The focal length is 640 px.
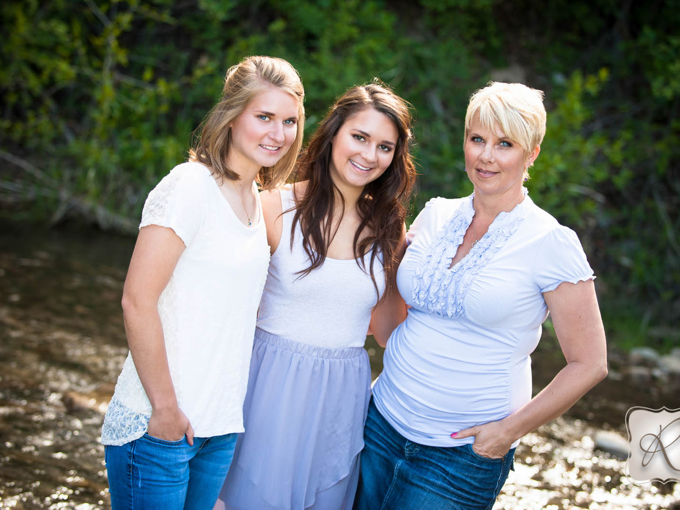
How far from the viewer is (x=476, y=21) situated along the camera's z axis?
913cm

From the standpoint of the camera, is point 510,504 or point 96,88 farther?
point 96,88

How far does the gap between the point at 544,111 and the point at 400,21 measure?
784 centimetres

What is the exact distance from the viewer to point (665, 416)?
2482mm

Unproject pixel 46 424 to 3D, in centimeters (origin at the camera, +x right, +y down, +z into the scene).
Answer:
(-155, 89, 340)

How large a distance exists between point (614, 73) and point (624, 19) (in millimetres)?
716

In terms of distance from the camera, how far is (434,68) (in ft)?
28.6

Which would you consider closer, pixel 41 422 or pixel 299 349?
pixel 299 349

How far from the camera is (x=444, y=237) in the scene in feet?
7.29

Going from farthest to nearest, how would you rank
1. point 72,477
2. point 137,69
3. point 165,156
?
point 137,69, point 165,156, point 72,477

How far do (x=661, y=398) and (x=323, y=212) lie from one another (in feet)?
13.6

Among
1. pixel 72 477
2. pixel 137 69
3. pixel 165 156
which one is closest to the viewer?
pixel 72 477

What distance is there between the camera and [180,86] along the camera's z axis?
877 centimetres

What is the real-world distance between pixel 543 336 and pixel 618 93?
4.21 m

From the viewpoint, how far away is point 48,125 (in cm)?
779

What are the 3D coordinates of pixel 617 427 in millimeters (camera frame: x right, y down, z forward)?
(1943, 1210, 4470)

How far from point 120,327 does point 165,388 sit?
3498 mm

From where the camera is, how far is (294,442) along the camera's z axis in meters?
2.18

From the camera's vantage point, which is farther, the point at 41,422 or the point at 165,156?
the point at 165,156

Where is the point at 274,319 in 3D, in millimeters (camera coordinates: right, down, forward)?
(-229, 225, 2249)

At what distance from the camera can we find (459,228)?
7.26ft

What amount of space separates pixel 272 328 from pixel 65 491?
4.56 ft

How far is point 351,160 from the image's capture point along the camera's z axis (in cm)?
235
